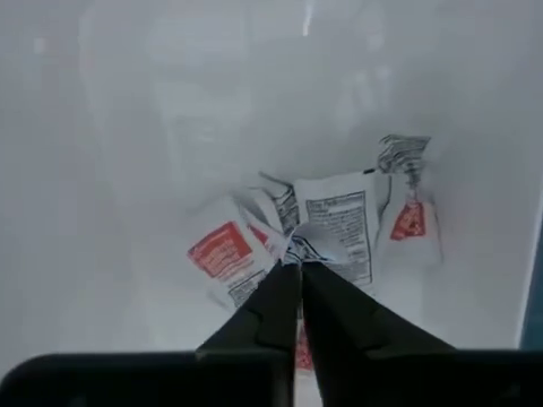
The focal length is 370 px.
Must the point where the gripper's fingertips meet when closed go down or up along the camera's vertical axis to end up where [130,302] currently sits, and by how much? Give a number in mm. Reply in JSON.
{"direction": "down", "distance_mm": 23}

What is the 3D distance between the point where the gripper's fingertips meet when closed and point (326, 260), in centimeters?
2.4

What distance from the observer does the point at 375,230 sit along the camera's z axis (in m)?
0.131

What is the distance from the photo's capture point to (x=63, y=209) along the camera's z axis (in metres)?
0.141

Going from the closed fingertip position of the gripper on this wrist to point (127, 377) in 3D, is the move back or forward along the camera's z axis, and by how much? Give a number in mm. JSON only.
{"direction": "back", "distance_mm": 75}

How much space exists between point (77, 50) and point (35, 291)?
101mm

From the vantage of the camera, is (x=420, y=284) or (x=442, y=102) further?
(x=420, y=284)

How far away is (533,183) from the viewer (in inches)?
5.18

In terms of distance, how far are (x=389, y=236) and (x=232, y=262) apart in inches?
2.32

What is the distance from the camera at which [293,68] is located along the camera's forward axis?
0.118 metres

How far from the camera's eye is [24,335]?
0.158m

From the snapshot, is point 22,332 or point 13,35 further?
point 22,332

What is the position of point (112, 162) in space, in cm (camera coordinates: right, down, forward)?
(-5.8, -1.5, 13.2)

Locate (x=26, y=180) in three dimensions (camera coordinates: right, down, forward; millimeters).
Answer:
(-93, -9, 136)

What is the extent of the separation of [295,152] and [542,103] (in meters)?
0.081

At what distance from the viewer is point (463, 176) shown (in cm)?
13.2

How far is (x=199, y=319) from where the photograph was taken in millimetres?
157

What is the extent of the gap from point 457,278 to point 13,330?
191 mm

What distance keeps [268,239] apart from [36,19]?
0.347ft

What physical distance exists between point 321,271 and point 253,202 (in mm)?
47

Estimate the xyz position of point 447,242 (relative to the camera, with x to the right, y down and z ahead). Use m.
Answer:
(0.067, 0.015, 0.140)

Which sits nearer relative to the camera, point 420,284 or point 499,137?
point 499,137

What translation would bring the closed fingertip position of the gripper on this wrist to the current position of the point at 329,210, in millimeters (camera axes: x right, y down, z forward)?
(13, -18, 18)

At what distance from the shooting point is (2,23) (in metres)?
0.116

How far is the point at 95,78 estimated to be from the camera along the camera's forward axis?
0.402 ft
